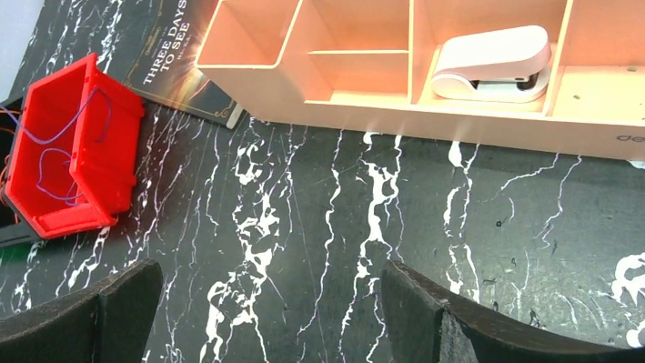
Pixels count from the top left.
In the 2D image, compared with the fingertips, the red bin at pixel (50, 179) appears higher.
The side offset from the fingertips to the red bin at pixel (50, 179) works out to 27.1 centimeters left.
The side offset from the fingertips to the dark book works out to 13.1 centimeters left.
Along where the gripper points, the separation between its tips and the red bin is 25.8 centimeters.
